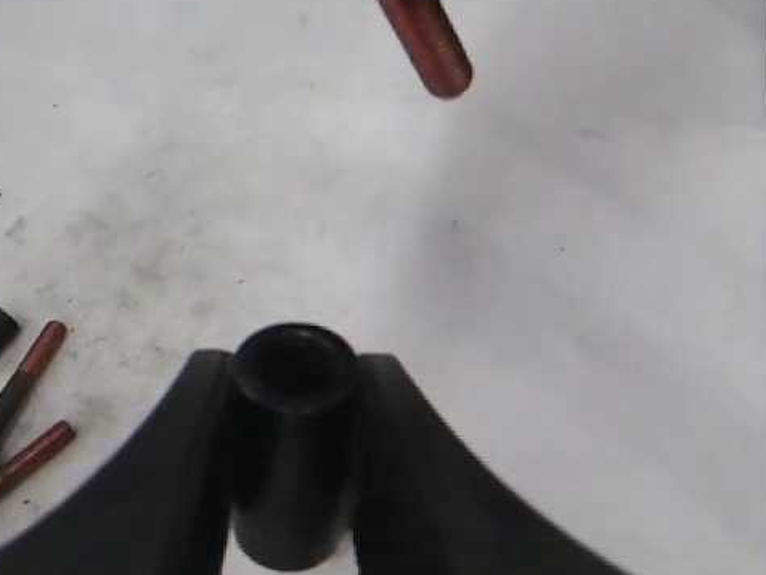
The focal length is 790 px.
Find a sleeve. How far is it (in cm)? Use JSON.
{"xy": [293, 482], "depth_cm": 10.6}
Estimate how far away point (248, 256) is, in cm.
36.8
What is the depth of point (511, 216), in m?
0.36
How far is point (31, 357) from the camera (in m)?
0.34
